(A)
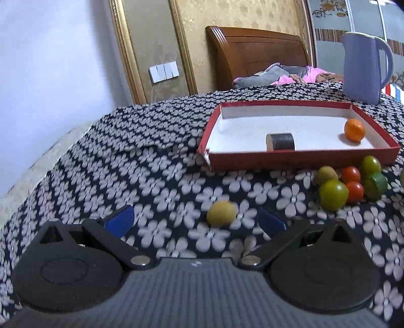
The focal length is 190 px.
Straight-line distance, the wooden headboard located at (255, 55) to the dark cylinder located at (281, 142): 1416 mm.
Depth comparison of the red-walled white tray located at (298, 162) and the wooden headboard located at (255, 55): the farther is the wooden headboard.
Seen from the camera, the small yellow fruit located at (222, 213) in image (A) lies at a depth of 178 mm.
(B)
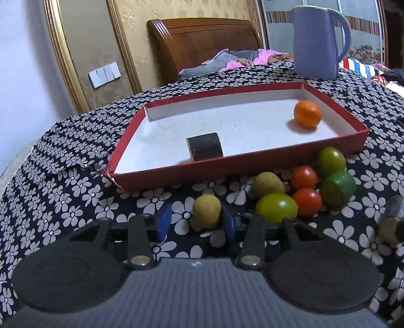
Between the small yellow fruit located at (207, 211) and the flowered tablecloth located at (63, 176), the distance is 273 mm.
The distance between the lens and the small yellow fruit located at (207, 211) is 139 mm.
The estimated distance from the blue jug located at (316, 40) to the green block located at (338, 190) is 496 mm.
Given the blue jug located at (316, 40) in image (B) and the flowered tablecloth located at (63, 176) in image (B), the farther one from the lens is the blue jug.
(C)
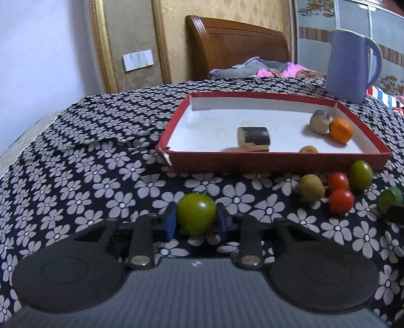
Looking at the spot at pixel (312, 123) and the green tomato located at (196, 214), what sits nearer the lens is the green tomato located at (196, 214).
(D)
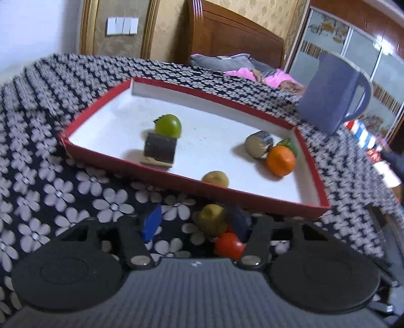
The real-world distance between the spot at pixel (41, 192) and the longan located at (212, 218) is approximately 174 mm.
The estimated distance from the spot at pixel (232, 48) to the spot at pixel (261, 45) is 555 mm.
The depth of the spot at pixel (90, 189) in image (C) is 207 mm.
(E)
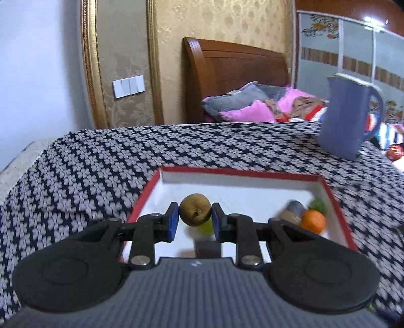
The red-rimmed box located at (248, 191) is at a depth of 329 mm.
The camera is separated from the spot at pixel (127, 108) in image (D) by 278 mm.
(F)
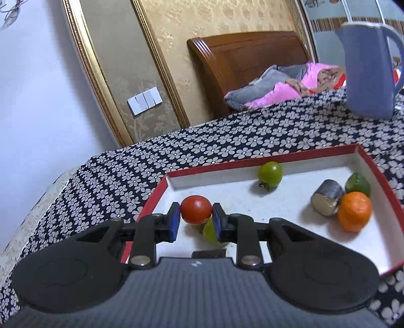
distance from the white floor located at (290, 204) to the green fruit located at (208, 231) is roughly 109 mm
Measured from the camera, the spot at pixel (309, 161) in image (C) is 175 mm away.
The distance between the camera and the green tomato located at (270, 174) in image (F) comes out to 235 mm.
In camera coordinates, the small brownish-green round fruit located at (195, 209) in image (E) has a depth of 135 mm.
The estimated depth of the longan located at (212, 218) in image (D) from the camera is 150 mm.
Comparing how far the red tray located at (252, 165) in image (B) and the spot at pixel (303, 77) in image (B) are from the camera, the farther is the spot at pixel (303, 77) in image (B).
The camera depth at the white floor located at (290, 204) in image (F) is 213 mm.
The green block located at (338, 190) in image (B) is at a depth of 124 mm.
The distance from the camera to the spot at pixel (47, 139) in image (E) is 578 mm.
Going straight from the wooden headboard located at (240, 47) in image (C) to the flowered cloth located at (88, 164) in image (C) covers 1527 mm.
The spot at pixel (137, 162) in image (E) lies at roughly 427 mm from the camera.
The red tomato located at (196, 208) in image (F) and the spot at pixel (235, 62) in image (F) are 1275 mm apart.
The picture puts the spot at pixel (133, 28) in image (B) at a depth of 905 mm.
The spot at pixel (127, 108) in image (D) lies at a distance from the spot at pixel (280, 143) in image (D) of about 244 mm.
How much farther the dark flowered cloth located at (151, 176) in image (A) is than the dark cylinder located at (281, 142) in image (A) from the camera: 48 mm.
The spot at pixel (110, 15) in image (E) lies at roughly 630 mm from the camera.
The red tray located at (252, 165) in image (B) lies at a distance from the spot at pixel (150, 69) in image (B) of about 1141 mm.
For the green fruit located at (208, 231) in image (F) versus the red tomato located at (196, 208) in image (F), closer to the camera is the red tomato.
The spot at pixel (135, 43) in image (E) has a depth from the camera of 791 mm.
